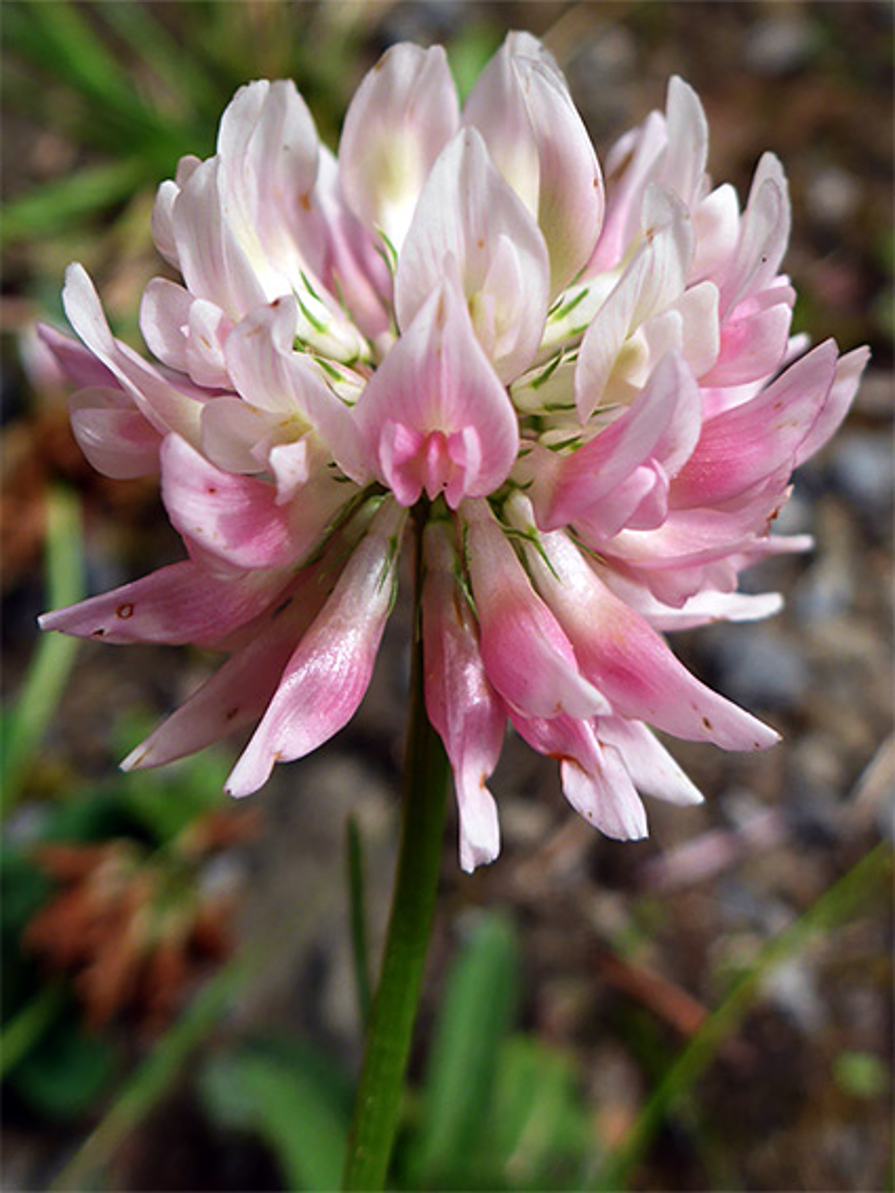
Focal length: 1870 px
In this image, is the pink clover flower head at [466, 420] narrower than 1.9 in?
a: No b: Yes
b
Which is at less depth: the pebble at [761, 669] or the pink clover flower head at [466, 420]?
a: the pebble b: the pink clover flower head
b
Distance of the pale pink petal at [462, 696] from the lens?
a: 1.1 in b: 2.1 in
b
